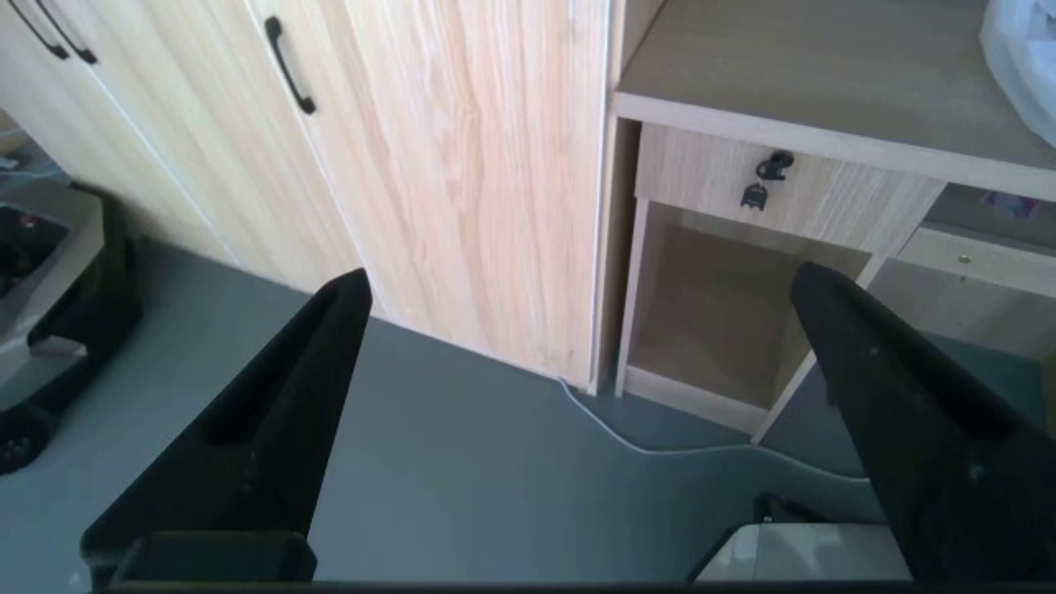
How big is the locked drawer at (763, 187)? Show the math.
Actual size ~ 29.7 cm
Edges: (639, 163), (919, 219)
Size in the image = sqrt((919 - 639)**2 + (219 - 163)**2) = 286 px
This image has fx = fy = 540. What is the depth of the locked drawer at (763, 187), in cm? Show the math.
Depth = focal length * actual size / size in the image = 540 * 29.7 / 286 = 56.1 cm
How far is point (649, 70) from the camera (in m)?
0.574
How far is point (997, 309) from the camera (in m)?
1.112
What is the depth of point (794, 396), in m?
1.115
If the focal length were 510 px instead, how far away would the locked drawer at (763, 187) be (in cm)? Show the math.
Depth = focal length * actual size / size in the image = 510 * 29.7 / 286 = 53.0 cm
